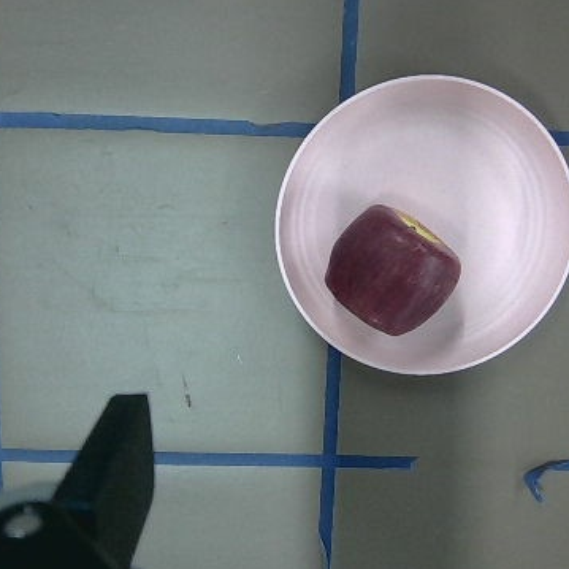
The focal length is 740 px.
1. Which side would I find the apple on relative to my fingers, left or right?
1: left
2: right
2
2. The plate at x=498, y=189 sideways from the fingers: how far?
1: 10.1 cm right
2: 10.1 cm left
1
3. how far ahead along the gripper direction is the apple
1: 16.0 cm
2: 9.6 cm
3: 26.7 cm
3
